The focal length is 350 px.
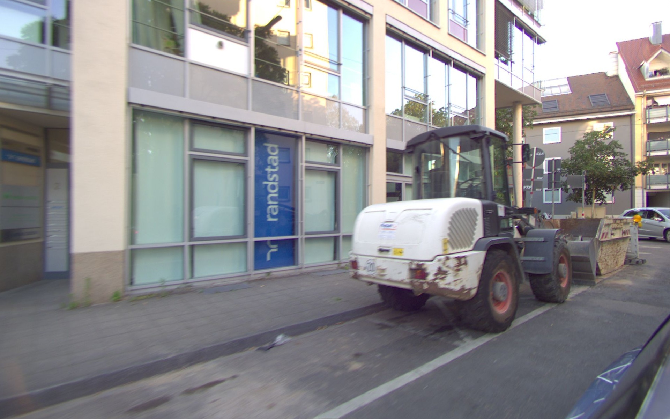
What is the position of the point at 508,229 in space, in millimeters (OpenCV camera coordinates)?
(2562, 340, 4986)

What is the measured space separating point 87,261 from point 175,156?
2.20 meters

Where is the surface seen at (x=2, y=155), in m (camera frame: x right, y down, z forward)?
(-5.52, -0.82, 5.84)

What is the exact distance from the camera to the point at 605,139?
27.6 metres

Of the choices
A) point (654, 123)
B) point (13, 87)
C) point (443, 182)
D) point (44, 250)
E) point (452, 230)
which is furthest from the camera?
point (654, 123)

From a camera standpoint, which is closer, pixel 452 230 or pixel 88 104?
pixel 452 230

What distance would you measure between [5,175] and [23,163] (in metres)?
0.42

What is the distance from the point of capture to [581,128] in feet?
109

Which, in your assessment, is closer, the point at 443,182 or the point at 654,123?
the point at 443,182

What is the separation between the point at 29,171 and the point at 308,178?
5.42m

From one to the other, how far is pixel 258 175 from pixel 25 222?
4.29m

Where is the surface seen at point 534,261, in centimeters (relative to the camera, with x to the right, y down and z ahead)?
(324, 85, 551)

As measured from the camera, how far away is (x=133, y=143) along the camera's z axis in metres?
6.26

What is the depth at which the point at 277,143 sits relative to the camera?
7799 mm

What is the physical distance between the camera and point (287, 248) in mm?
7876

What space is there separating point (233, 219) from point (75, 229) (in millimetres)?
2660

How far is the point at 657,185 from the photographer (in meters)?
30.4

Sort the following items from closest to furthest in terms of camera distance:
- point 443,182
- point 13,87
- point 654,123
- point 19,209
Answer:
point 443,182 < point 13,87 < point 19,209 < point 654,123

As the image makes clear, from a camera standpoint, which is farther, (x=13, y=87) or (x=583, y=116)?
(x=583, y=116)

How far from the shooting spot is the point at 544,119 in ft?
112

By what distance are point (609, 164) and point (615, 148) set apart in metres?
2.11

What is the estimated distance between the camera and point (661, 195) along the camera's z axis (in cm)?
3371

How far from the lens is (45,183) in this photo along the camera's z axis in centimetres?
690
